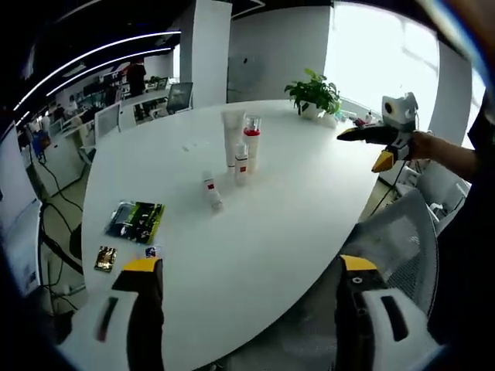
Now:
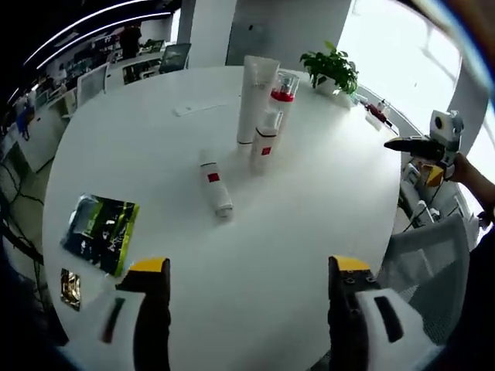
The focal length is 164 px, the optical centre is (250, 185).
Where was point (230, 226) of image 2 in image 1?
[220, 214]
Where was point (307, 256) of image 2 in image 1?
[271, 231]
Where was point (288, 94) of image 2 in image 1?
[256, 130]
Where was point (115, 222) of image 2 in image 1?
[148, 215]
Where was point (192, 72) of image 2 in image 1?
[195, 113]
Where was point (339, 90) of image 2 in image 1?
[323, 112]
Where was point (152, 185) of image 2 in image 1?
[173, 194]
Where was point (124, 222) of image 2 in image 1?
[155, 215]
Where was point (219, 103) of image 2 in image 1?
[217, 139]
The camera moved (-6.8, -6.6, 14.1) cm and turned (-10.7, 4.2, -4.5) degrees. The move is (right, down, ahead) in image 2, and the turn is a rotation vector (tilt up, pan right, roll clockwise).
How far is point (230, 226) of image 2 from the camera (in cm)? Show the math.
Same point in image 1: (220, 214)
Lens distortion: small
Without the rotation = (220, 214) rotated by (10.7, -4.2, 4.5) degrees = (207, 180)
Shift in y = 180 - 226 = -46 px
Pixels from centre = 180 - 185 = -5 px
Depth = (focal length * move down - pixels from centre * move ahead) / shift = (164 * (-6.6) - (-5) * 14.1) / (-46) = (-1082.4 - (-70.5)) / (-46) = -1011.9 / (-46) = 22.0 cm
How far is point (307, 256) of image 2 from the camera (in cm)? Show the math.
Same point in image 1: (271, 231)
Lens distortion: too large to triangulate
Estimated depth: about 21.1 cm
